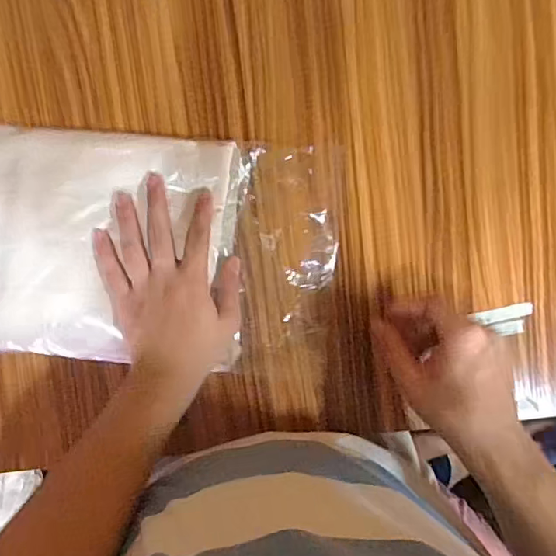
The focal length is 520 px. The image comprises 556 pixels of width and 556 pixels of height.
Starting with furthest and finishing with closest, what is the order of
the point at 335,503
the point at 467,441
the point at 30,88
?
the point at 30,88, the point at 467,441, the point at 335,503

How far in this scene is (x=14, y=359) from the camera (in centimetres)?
47.6

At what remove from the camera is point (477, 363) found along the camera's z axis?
41.4 centimetres

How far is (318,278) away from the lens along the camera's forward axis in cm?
51.6

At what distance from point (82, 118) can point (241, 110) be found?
0.149 m

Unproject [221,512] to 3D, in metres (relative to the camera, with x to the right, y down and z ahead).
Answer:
(-0.038, 0.158, 0.325)

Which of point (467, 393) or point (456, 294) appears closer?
point (467, 393)

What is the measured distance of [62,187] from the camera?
470 millimetres

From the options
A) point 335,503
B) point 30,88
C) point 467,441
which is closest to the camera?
point 335,503

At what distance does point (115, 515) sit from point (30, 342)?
0.608ft

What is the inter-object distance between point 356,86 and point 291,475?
360 millimetres

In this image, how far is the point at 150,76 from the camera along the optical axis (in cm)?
51.1

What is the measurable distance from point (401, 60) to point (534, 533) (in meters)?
0.414

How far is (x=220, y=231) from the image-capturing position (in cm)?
50.6

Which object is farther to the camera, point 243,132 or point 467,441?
point 243,132

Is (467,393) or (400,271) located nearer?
(467,393)

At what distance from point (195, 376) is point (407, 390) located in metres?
0.177

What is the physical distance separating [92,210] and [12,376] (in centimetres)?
18.2

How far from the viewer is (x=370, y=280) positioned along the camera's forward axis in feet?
1.719

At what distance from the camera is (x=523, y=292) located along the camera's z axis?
0.543m

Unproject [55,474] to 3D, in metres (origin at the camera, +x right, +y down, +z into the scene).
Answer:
(-0.177, 0.157, 0.373)

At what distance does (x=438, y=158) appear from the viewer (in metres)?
0.538

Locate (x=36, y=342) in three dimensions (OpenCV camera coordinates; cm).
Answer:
(-22.8, 6.1, 46.1)
